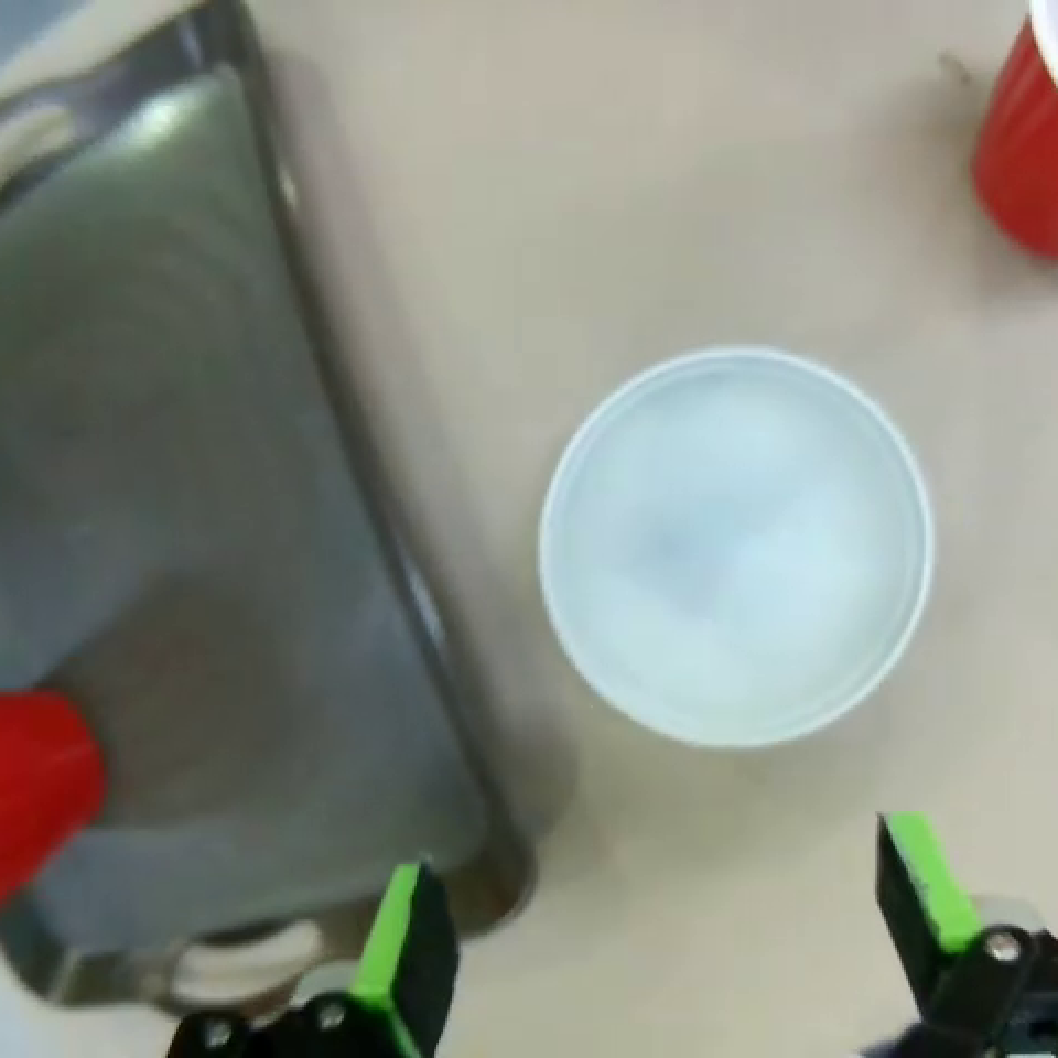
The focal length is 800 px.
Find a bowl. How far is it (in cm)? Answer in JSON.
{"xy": [737, 549], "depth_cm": 27.0}
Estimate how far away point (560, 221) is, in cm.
26.5
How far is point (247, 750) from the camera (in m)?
0.266
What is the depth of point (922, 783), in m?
0.285
